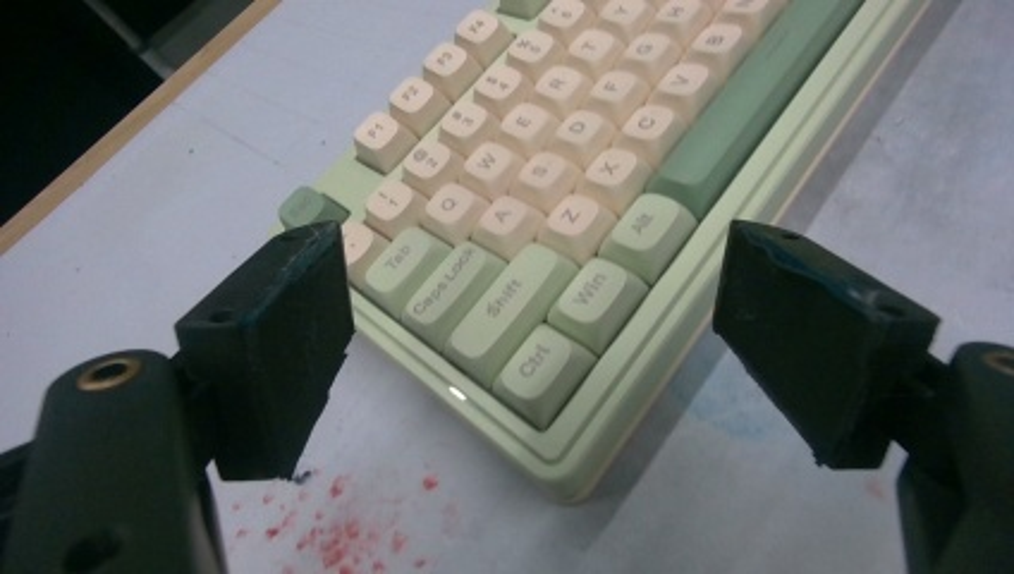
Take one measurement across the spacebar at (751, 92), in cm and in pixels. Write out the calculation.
Physical size ≈ 1.7 cm
Endpoints: (731, 78), (779, 113)
Size in the image = √((779 - 731)² + (113 - 78)²) = 59 px
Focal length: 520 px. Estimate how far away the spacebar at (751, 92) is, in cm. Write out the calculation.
Distance from the camera = focal length × physical size / size in the image = 520 × 1.7 / 59 = 15.0 cm
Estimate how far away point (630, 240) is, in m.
0.136
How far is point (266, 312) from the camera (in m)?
0.073
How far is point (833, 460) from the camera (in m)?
0.077
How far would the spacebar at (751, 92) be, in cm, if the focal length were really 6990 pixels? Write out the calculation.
Distance from the camera = focal length × physical size / size in the image = 6990 × 1.7 / 59 = 201.4 cm
